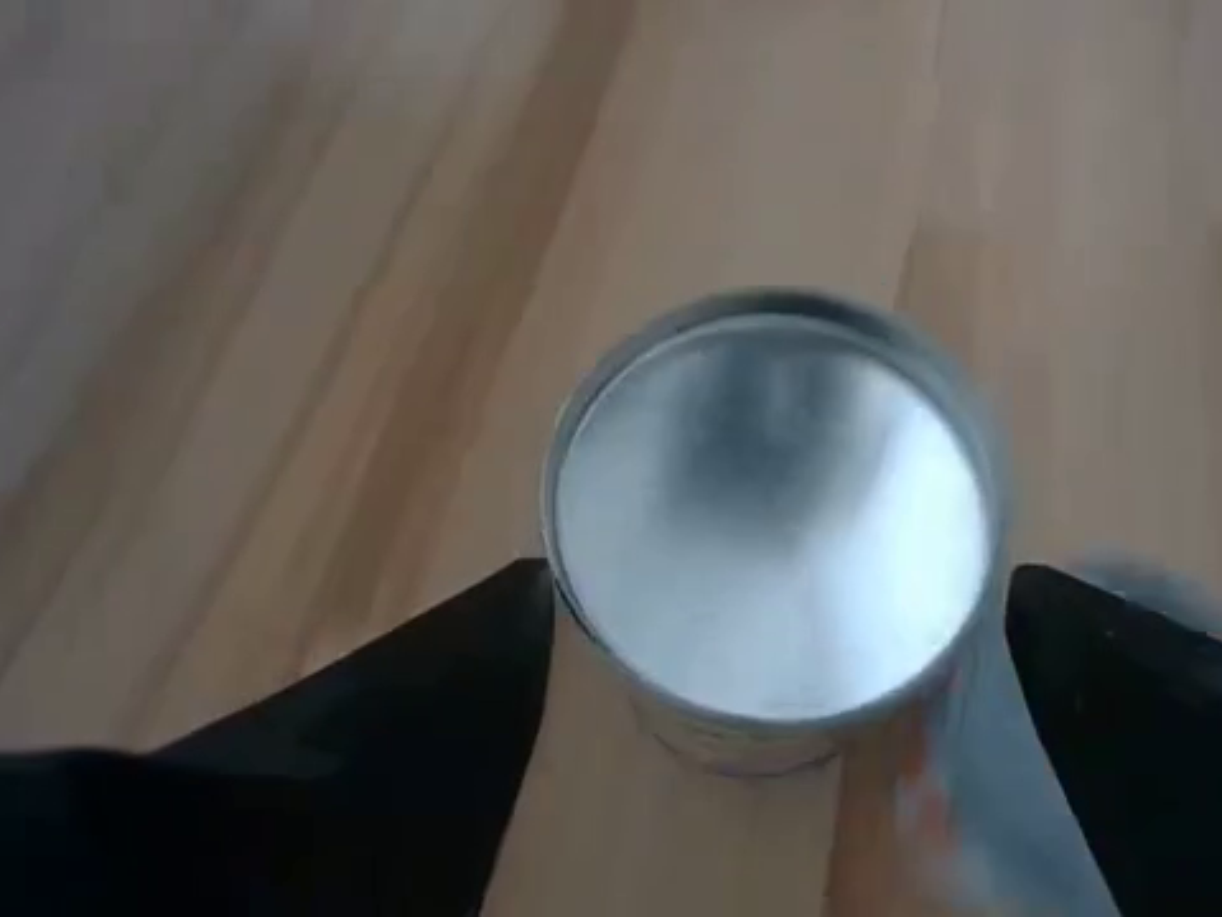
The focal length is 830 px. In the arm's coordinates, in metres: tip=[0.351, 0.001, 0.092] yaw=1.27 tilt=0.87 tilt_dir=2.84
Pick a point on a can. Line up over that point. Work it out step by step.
Can: at (772, 485)
Where the gripper would land: (795, 633)
Gap right in the picture ≈ -0.002 m
Gap up in the picture ≈ 0.021 m
Picture right, in the arm's axes = (cos(yaw), sin(yaw)) = (cos(1.27), sin(1.27)) = (0.296, 0.955)
Picture up, in the arm's axes = (-sin(yaw), cos(yaw)) = (-0.955, 0.296)
Move = gap right · picture right + gap up · picture up = -0.002 · (0.296, 0.955) + 0.021 · (-0.955, 0.296) = (-0.021, 0.004) m
Target = tip + move = (0.351, 0.001) + (-0.021, 0.004) = (0.330, 0.005) m
Distance to move = √((-0.021)² + 0.004²) = 0.021 m
Lined up already (within 0.02 m)? 0.021 ≥ 0.02, so no
